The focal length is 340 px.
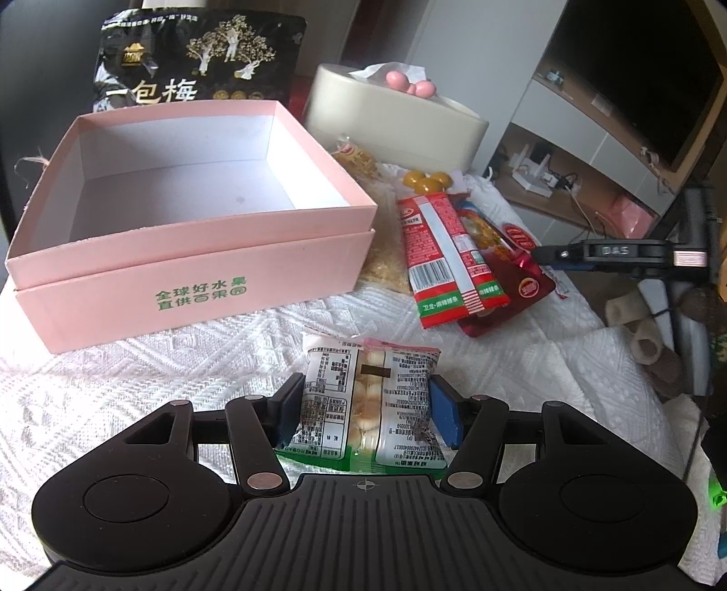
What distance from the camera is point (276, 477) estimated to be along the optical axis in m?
0.061

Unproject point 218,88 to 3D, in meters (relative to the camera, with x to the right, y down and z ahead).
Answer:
(-0.158, -0.229, 0.291)

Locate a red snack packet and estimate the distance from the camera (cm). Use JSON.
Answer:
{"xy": [448, 254], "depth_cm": 24.7}

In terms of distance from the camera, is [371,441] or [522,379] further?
[522,379]

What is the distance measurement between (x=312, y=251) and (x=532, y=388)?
0.556 feet

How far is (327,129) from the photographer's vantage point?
0.355 metres

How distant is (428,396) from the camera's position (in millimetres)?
126

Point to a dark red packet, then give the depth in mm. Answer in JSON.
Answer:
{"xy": [513, 272], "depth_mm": 250}

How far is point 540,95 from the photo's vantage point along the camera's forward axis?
0.939m

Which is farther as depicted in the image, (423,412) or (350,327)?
(350,327)

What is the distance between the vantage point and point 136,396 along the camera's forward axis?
127mm

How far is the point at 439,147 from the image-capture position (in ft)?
1.295

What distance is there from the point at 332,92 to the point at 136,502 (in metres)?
0.389

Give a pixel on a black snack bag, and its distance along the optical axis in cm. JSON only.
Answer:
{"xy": [199, 59], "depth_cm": 26.2}

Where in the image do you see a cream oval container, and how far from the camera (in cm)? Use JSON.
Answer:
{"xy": [395, 118], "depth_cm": 35.3}

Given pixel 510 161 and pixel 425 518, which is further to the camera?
pixel 510 161

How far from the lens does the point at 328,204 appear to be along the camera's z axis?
0.729 ft

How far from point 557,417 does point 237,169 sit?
317mm

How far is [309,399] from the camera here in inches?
4.98

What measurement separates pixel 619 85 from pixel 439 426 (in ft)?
6.119

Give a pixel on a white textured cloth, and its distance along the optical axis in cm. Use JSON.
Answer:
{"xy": [113, 387], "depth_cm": 12.5}

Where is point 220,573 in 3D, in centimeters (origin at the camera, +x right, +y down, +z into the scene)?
(-2.1, 4.0, 3.4)
